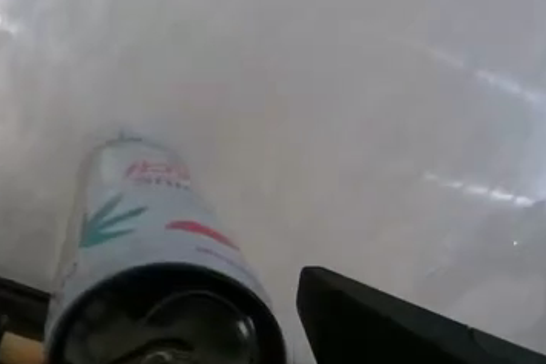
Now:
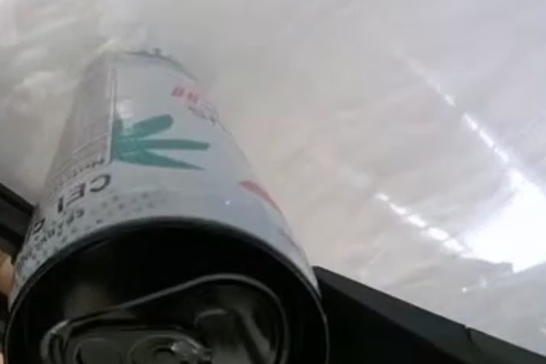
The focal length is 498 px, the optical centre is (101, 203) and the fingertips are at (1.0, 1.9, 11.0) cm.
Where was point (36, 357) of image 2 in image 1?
out of view
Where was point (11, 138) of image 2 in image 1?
[32, 250]
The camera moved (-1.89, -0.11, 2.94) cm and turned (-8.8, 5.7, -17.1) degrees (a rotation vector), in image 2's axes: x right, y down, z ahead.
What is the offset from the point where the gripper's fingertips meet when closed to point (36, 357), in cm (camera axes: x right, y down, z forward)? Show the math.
In image 1: out of view, so can't triangulate
Depth ~ 9.7 cm
Right of the camera = (x - centre x) * depth / focal length = (36 - 101) * 9.7 / 498 = -1.3 cm
Down from the camera = (y - centre y) * depth / focal length = (357 - 203) * 9.7 / 498 = 3.0 cm
Offset = (right, down, depth) - fingertips = (-1.3, 3.0, 9.7) - (1.0, 1.9, 11.0) = (-2.3, 1.1, -1.3) cm
Between the fingers? maybe
